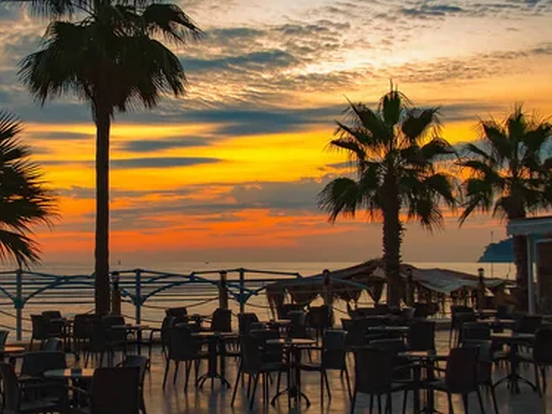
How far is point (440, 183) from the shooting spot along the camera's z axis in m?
23.0

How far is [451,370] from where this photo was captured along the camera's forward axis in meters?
9.95

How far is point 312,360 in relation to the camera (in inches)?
678

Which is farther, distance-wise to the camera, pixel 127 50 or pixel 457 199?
pixel 457 199

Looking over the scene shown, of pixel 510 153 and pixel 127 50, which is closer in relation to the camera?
pixel 127 50

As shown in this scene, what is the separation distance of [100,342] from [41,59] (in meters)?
6.25

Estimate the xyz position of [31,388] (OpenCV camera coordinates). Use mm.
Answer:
(-2199, 1629, 8983)

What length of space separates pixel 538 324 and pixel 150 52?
8.80 m

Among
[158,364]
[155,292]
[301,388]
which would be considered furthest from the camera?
[155,292]

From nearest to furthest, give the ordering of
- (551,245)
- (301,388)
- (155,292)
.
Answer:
1. (301,388)
2. (155,292)
3. (551,245)

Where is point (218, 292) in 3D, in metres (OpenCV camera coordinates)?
(-1.22, 1.80, 21.16)

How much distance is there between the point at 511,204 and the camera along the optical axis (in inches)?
1041

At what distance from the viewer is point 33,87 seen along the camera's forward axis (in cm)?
1911

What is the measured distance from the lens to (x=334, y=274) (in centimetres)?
2914

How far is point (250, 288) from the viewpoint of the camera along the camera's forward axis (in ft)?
71.5

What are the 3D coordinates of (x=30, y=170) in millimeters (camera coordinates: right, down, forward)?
(-4116, -616, 16653)

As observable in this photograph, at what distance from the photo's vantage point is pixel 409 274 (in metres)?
26.1

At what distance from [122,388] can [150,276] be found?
1287 cm

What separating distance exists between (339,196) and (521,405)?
38.5ft

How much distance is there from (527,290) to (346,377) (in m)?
13.2

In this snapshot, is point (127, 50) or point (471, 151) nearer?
point (127, 50)

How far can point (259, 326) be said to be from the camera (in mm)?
15283

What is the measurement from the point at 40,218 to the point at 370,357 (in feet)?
26.7
